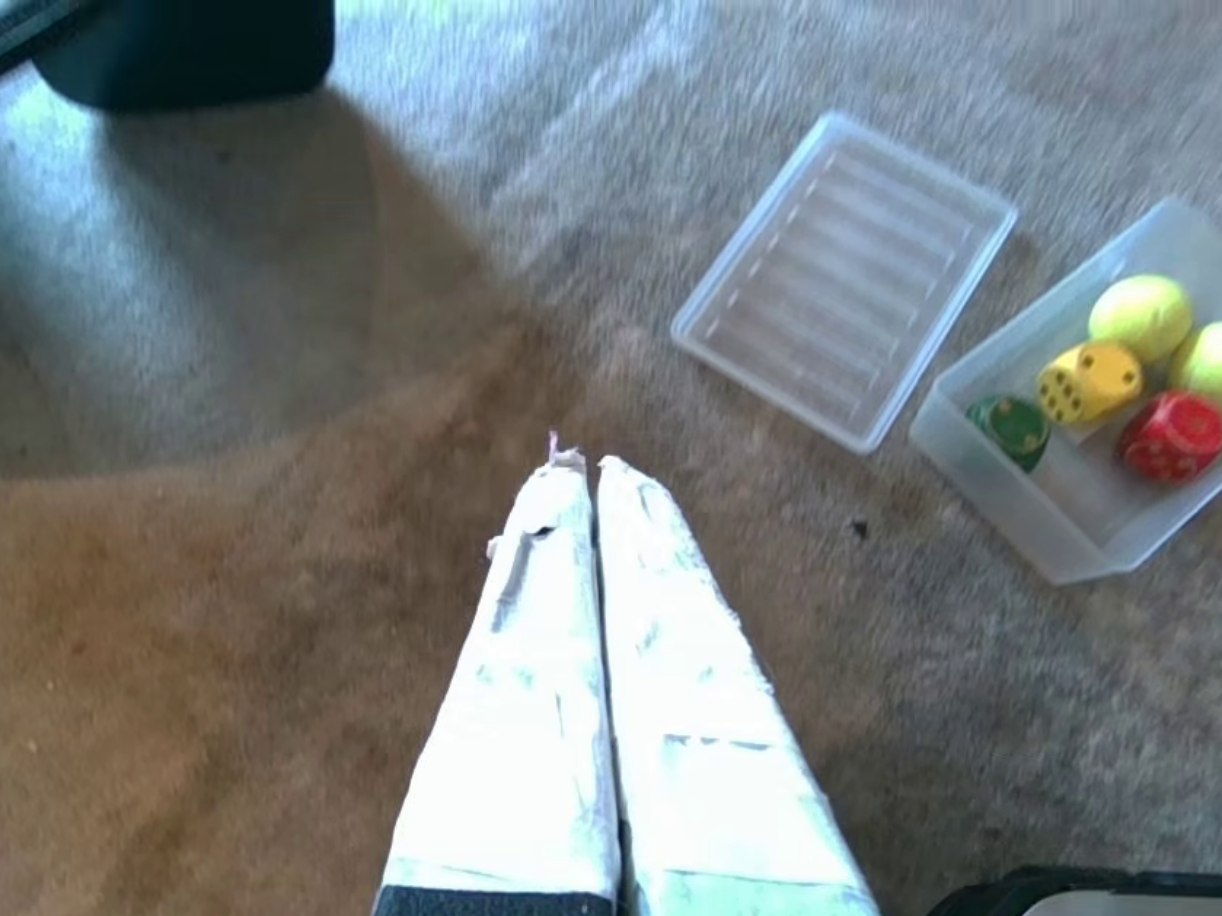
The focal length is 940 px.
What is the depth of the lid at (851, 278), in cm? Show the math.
Actual size ≈ 18.8 cm
Edges: (749, 216), (944, 335)
Size in the image = √((944 − 749)² + (335 − 216)²) = 228 px
Depth = focal length × actual size ÷ size in the image = 940 × 18.8 ÷ 228 = 77.5 cm
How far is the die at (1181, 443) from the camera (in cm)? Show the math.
Actual size ≈ 6.0 cm
Edges: (1142, 407), (1206, 467)
Size in the image = √((1206 − 1142)² + (467 − 407)²) = 88 px
Depth = focal length × actual size ÷ size in the image = 940 × 6.0 ÷ 88 = 64.1 cm
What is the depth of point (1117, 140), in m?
0.825
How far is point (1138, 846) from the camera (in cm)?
64.3
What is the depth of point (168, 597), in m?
0.702
